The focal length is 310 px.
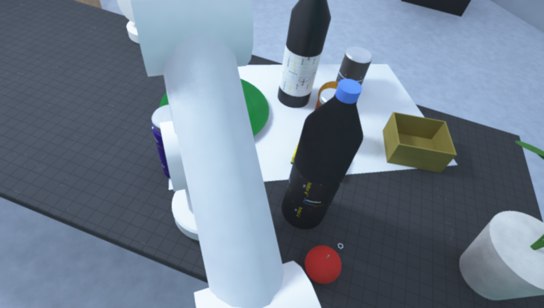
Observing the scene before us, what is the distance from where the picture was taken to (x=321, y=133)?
415mm

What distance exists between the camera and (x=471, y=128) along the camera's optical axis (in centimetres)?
85.0

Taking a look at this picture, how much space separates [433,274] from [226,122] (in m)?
0.506

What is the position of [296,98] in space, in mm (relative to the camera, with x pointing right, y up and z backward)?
(62, 143, -791)

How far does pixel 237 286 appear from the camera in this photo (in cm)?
28.1

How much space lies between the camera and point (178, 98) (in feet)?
0.974

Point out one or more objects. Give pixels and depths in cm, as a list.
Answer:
- can (355, 65): 81.0 cm
- bottle (323, 156): 42.9 cm
- bin (417, 137): 79.5 cm

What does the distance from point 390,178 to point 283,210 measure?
0.899 feet

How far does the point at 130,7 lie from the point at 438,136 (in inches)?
34.97

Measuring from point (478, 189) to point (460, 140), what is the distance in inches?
6.27

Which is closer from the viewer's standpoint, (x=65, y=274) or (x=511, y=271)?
(x=511, y=271)

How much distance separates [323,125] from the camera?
1.353 ft

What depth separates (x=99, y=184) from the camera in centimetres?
60.6

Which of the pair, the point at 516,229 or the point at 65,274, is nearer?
the point at 516,229

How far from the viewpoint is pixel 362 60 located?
2.628ft

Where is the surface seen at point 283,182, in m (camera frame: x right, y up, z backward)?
(0.026, -0.061, -0.660)

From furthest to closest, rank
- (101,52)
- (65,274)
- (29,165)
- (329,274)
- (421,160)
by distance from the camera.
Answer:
(65,274)
(101,52)
(421,160)
(29,165)
(329,274)

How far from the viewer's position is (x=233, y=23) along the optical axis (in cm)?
30.0
